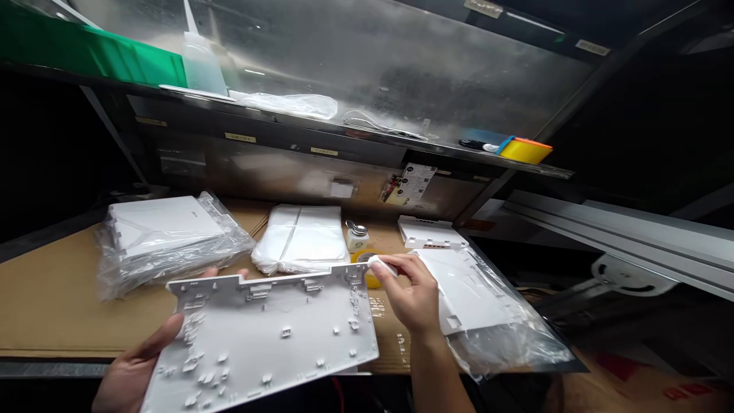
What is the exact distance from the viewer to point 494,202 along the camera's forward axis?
84.2cm

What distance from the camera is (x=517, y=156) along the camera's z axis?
42.3 cm

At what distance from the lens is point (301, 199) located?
64.5 cm

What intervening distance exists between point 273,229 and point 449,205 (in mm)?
637

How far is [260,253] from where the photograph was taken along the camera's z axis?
405 mm

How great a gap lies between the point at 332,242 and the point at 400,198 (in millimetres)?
314

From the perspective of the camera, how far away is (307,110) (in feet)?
1.167

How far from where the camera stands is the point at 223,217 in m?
0.428

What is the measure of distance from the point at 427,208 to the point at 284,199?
0.538 m

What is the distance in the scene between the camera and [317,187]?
2.139 feet

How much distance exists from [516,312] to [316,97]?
0.722 meters

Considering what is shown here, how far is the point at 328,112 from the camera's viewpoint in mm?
364

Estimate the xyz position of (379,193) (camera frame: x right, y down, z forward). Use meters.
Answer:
(0.053, -0.071, 0.642)

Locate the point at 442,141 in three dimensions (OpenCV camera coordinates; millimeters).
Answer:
(224, -250, 512)

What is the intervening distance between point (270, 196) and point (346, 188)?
0.918 ft

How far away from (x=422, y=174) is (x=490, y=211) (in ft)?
1.765

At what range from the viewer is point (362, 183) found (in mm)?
615

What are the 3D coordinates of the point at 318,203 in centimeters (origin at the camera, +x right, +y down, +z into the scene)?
(-16.7, -2.3, 65.0)
